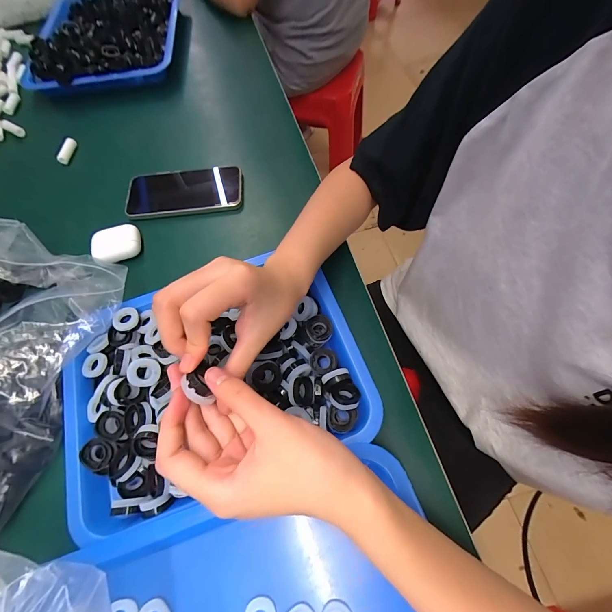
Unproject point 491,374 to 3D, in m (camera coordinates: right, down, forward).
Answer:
(0.207, 0.077, 0.355)

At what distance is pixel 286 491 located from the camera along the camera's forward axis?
7.16 inches

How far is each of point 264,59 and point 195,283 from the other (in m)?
0.69

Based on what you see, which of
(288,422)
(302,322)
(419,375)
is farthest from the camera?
(419,375)

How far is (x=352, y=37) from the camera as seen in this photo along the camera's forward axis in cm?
91.1

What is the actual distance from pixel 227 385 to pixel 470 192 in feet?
0.85

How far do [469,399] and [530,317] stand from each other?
156mm

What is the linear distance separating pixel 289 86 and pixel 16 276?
34.22 inches

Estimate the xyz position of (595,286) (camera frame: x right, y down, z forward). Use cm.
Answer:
(18.8, -1.3, 20.8)

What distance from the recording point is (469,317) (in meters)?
0.35

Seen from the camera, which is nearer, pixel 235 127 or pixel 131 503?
pixel 131 503

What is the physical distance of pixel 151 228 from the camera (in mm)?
434

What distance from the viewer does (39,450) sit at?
30.1 cm

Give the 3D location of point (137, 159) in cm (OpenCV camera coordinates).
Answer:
(-30.0, -26.0, 57.0)

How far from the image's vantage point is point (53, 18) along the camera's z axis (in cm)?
72.7

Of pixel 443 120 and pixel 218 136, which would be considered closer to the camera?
pixel 443 120

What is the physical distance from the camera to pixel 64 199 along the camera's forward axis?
49.1cm

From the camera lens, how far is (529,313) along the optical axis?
0.889 feet

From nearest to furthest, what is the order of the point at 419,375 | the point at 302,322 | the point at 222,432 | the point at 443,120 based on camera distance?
the point at 222,432 < the point at 443,120 < the point at 302,322 < the point at 419,375

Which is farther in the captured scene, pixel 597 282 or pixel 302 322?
pixel 302 322

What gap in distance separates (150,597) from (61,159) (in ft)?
1.91

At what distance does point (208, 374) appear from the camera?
206mm

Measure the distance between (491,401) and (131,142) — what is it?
26.95 inches
